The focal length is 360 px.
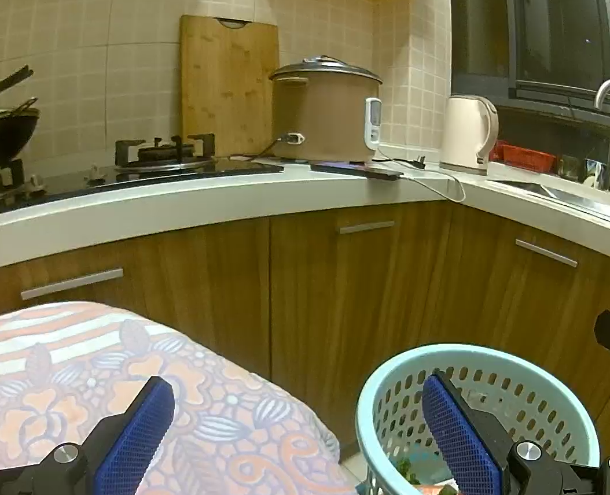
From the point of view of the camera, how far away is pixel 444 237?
0.798 meters

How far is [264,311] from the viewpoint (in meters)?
0.580

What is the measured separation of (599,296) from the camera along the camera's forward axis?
1.608 ft

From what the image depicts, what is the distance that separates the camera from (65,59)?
689mm

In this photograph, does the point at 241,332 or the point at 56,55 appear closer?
the point at 241,332

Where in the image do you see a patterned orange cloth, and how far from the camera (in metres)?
[68,422], 0.194 metres

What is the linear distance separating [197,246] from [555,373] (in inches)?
28.64

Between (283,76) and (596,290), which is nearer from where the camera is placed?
(596,290)

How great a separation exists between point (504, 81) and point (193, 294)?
133.7cm

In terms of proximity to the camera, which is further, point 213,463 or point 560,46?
point 560,46

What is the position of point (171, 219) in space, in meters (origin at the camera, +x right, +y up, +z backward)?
(-0.170, 0.038, -0.433)

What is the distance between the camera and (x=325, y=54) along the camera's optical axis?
1.138m

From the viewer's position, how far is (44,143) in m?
0.726

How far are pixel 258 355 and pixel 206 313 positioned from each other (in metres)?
0.141

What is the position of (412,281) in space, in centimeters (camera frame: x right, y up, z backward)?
(25.2, -7.6, -80.2)

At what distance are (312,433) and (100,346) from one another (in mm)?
208

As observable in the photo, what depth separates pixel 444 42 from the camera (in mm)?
1187

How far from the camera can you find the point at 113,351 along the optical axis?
0.276 meters
